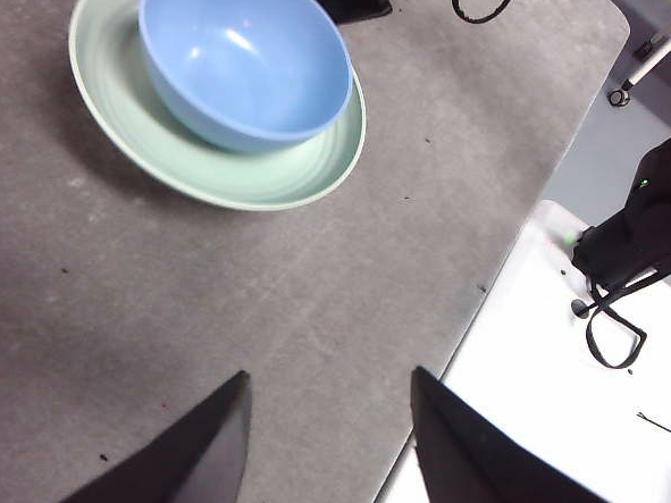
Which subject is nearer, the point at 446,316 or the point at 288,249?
the point at 288,249

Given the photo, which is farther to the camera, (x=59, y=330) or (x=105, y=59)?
(x=105, y=59)

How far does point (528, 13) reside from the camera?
70.1 cm

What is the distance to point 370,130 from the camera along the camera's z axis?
49.4 cm

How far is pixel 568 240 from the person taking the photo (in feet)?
1.713

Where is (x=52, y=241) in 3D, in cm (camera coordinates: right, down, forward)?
(-18.5, -0.7, 33.9)

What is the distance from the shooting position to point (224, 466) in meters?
0.097

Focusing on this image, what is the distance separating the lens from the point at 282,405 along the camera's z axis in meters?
0.346

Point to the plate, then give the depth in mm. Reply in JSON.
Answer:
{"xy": [292, 169], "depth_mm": 425}

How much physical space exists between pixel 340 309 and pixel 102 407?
175mm

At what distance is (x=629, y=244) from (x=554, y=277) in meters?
0.069

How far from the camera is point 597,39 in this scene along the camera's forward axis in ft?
2.427

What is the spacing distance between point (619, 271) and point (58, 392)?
1.492 ft

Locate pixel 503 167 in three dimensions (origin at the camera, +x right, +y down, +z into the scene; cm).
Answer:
(17.5, -8.7, 54.0)

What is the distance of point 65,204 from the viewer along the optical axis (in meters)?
0.353

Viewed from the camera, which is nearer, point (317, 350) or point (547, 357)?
point (317, 350)

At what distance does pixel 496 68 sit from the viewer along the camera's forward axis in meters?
0.617

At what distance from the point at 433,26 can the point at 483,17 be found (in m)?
0.092
